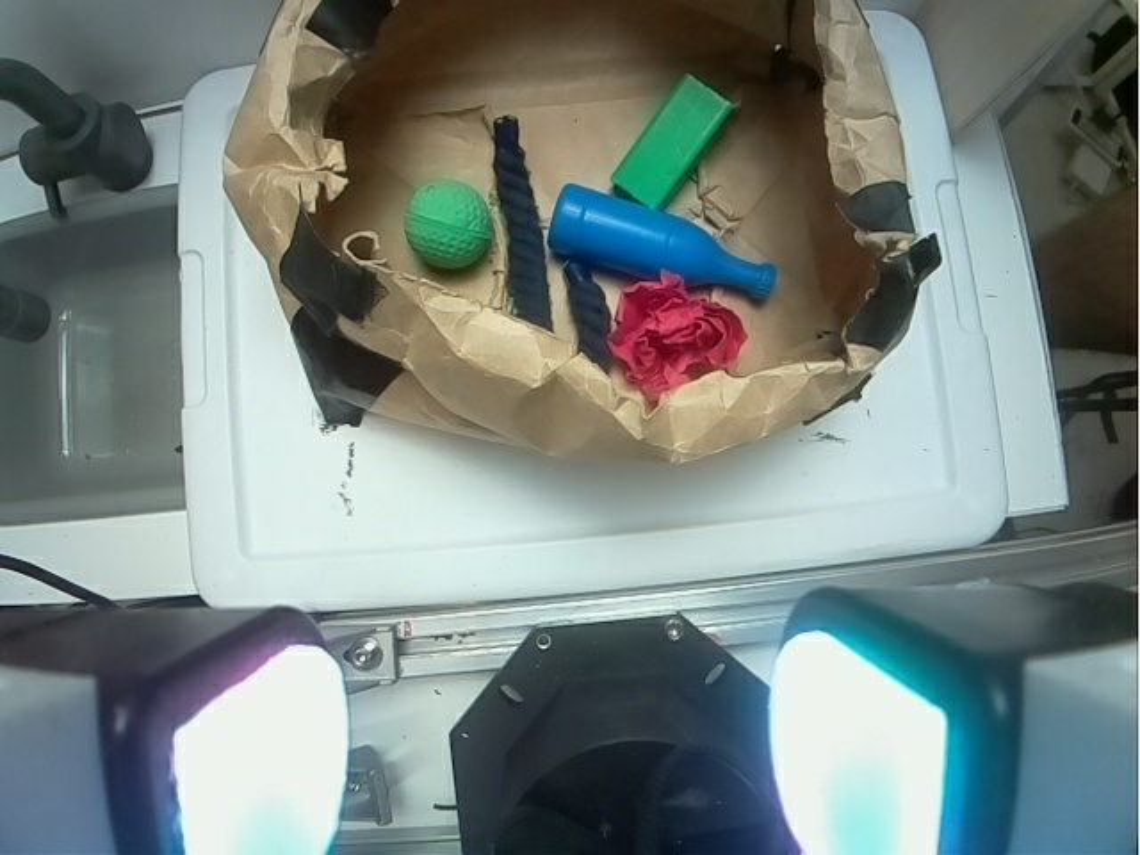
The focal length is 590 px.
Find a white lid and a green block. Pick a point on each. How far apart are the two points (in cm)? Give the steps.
White lid: at (586, 506), depth ≈ 28.8 cm
Green block: at (674, 143), depth ≈ 28.1 cm
Offset in the image plane ≈ 18.2 cm
Depth offset = 28.8 - 28.1 = 0.7 cm
Straight-line distance = √(offset in the image plane² + depth offset²) = √(18.2² + 0.7²) = 18.2 cm
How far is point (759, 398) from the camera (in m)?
0.193
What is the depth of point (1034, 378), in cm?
28.9
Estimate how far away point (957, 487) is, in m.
0.285
